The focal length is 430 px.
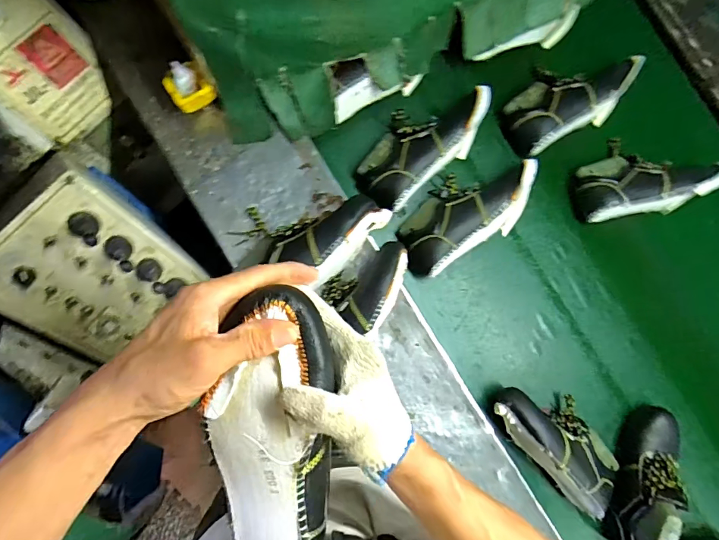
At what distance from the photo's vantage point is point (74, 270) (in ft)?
2.182

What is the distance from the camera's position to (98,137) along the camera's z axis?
33.48 inches

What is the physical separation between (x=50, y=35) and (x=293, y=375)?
0.757m

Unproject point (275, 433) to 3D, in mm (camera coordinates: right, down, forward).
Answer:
(-62, 120, 317)

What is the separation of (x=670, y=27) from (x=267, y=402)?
3.675 ft

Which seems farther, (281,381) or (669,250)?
(669,250)

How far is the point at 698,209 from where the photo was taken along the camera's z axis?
0.848m

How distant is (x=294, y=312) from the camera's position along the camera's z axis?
0.309 m

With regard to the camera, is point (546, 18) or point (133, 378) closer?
point (133, 378)

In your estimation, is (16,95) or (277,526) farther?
(16,95)

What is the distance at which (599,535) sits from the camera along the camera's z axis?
823 mm

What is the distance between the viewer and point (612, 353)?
0.841 m

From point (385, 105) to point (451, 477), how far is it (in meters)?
0.692

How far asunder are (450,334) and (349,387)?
0.521 metres

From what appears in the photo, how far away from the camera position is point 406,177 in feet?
2.475

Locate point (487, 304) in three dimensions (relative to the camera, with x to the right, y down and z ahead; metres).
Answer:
(0.247, 0.067, 0.833)

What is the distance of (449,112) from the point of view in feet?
2.836

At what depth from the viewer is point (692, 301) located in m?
0.893

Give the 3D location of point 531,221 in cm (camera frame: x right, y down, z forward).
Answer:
(34.2, -9.8, 85.9)

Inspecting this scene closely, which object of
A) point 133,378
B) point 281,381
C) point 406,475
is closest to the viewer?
point 133,378

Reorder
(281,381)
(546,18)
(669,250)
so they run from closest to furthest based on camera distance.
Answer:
1. (281,381)
2. (546,18)
3. (669,250)

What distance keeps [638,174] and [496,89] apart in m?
0.317

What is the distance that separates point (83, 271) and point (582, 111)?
0.905 meters
